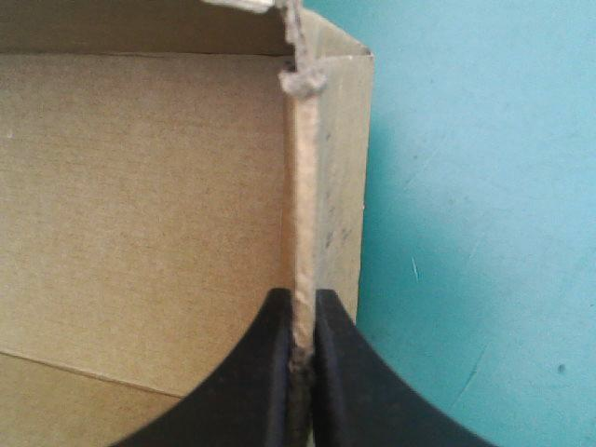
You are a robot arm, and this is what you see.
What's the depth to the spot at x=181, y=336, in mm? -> Looks like 211 millimetres.
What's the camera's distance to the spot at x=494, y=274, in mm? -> Roughly 220 millimetres.
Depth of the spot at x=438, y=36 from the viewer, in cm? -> Approximately 23.4 centimetres.
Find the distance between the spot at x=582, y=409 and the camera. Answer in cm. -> Looks like 20.8 centimetres.
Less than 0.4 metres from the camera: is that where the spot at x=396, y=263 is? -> yes
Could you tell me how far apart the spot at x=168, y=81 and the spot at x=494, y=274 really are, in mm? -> 170 millimetres
